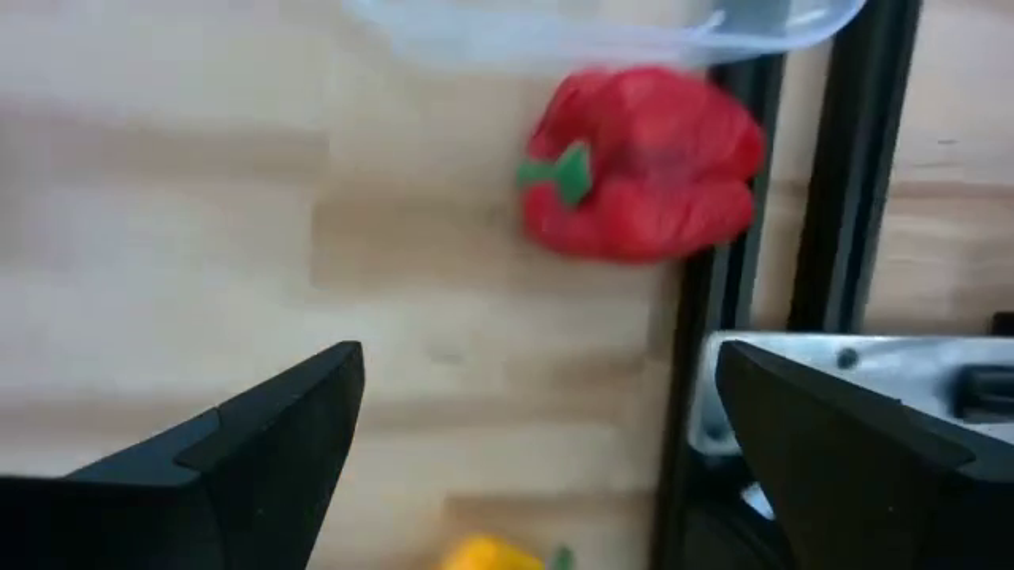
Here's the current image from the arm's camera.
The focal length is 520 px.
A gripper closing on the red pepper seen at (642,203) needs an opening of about 0.081 meters.
